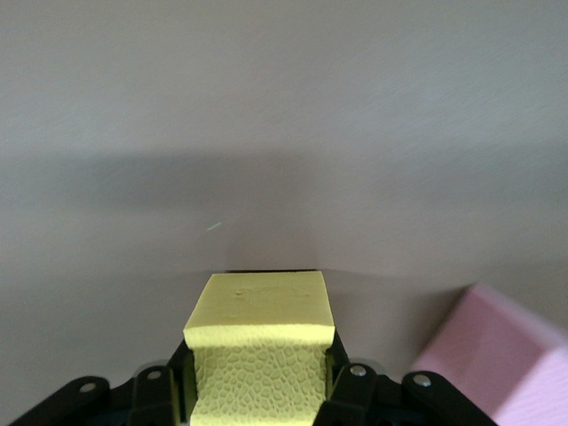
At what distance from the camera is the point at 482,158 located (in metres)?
0.176

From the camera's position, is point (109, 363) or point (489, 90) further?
point (109, 363)

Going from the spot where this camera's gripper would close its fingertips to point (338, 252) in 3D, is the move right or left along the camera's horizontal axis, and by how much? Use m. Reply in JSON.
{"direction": "right", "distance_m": 0.039}

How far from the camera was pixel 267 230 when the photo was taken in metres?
0.188

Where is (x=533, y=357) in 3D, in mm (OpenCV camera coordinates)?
(98, 56, 134)

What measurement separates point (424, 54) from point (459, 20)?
0.022 meters

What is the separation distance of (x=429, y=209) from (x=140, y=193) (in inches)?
6.14

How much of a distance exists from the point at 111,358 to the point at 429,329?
0.188 metres

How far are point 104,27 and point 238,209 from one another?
11.4 centimetres

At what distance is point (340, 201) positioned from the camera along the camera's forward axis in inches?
7.22

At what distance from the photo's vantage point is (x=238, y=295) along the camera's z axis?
6.22 inches

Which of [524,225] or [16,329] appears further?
[16,329]

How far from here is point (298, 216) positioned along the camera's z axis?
0.609 feet

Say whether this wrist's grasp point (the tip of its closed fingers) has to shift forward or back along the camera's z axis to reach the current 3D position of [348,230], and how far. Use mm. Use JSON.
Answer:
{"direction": "forward", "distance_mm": 22}

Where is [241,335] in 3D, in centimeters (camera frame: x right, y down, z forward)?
(-1.7, 4.6, 12.9)

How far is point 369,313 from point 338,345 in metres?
0.066

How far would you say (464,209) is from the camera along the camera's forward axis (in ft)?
0.596

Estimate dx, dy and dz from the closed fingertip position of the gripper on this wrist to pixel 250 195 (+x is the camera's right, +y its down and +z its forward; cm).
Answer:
(-0.8, -7.0, 2.1)

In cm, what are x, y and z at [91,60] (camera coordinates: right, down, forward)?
(-10.0, -7.9, 17.6)

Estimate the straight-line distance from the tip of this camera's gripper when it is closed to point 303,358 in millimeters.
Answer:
39

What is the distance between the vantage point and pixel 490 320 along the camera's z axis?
0.538 feet

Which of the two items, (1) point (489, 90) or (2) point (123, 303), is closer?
(1) point (489, 90)

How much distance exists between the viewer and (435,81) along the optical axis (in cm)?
17.1

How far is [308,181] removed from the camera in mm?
182

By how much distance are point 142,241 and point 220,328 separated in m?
0.089
